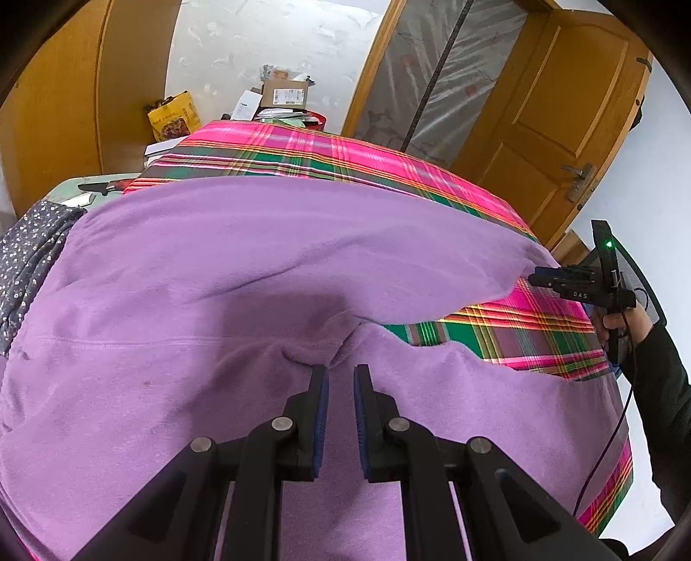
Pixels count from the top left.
Looking at this photo, what's the depth of the spot at pixel (348, 275)? Round it.
about 8 inches
If I'm looking through this camera, how far away is the plaid cloth at (328, 151)? Round it.
about 16 inches
Find the depth of the spot at pixel (150, 357). Round it.
about 5 inches
Please tell me the depth of the spot at pixel (492, 413) as seen from the camera. Round it.
about 6 inches
